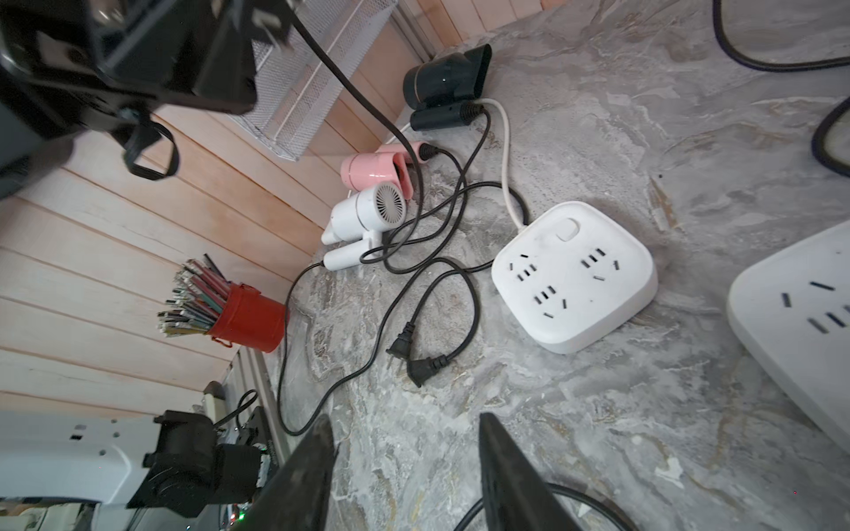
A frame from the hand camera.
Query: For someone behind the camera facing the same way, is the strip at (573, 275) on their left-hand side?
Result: no
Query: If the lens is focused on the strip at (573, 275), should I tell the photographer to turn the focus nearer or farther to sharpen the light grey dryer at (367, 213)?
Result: farther
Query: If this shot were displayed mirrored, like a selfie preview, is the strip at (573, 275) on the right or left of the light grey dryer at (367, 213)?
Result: left
